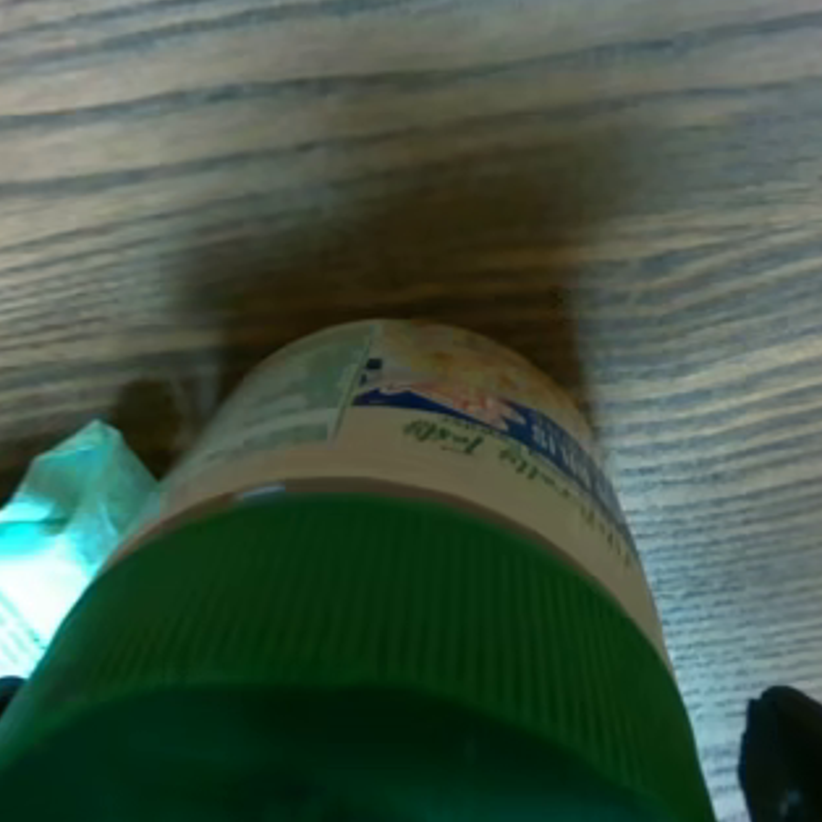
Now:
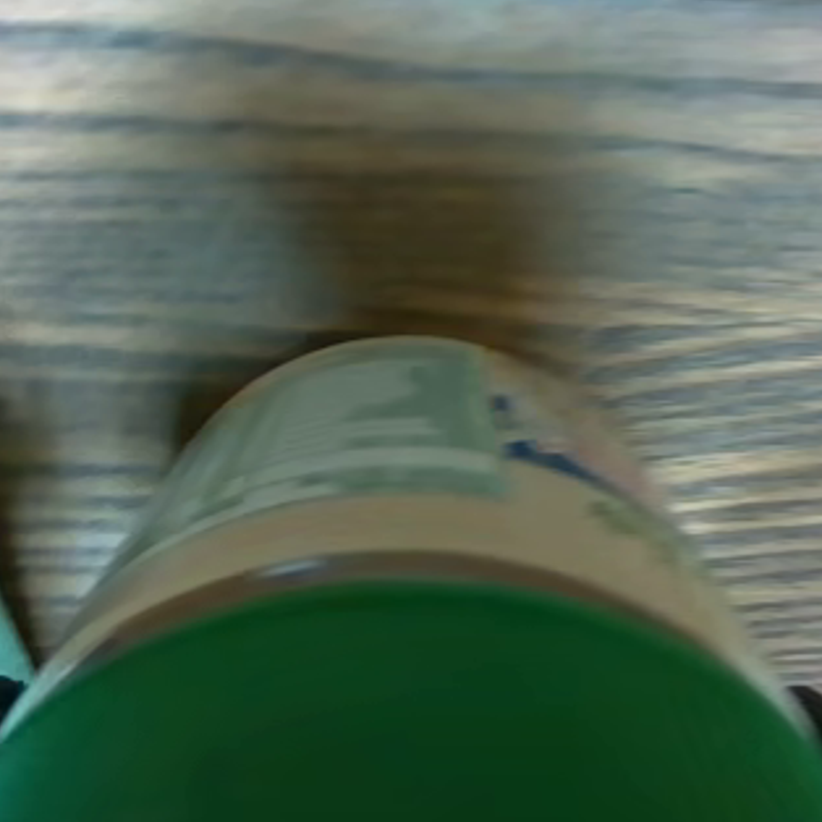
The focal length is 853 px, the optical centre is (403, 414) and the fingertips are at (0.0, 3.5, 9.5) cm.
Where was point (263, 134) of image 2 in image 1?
[334, 149]
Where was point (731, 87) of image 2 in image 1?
[721, 34]
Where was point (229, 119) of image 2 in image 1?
[305, 142]
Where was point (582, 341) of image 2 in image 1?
[628, 272]
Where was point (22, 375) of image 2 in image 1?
[178, 375]
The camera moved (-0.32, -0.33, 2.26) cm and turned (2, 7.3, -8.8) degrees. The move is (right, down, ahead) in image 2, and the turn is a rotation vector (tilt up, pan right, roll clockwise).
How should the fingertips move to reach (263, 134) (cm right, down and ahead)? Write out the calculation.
In image 1: (334, 149)
Lens distortion: small
Without the rotation = (334, 149) rotated by (-2, -7.3, 8.8) degrees = (264, 162)
Shift in y = 162 − 134 = 28 px
Pixels from centre = 162 − 414 = -252 px
Depth = (focal length × move down − pixels from centre × move ahead) / shift = (853 × (-0.33) − (-252) × 2.26) / 28 = (-281.49 − (-569.52)) / 28 = 288.03 / 28 = 10.3 cm
Right of the camera = (x − centre x) × depth / focal length = (263 − 403) × 10.3 / 853 = -1.7 cm
Down from the camera = (y − centre y) × depth / focal length = (134 − 414) × 10.3 / 853 = -3.4 cm
Offset = (right, down, depth) − fingertips = (-1.7, -3.4, 10.3) − (0.0, 3.5, 9.5) = (-1.7, -6.9, 0.8) cm
Would the fingertips close on that exact spot? no
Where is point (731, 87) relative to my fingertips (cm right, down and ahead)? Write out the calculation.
In image 1: (721, 34)
Lens distortion: small
Without the rotation = (721, 34) rotated by (-2, -7.3, 8.8) degrees = (648, 126)
Shift in x = 648 − 731 = -83 px
Pixels from centre = 648 − 403 = 245 px
Depth = (focal length × move right − pixels from centre × move ahead) / shift = (853 × (-0.32) − 245 × 2.26) / (-83) = (-272.96 − 553.7) / (-83) = -826.66 / (-83) = 10.0 cm
Right of the camera = (x − centre x) × depth / focal length = (731 − 403) × 10.0 / 853 = 3.8 cm
Down from the camera = (y − centre y) × depth / focal length = (87 − 414) × 10.0 / 853 = -3.8 cm
Offset = (right, down, depth) − fingertips = (3.8, -3.8, 10.0) − (0.0, 3.5, 9.5) = (3.8, -7.3, 0.5) cm
Would the fingertips close on that exact spot? no
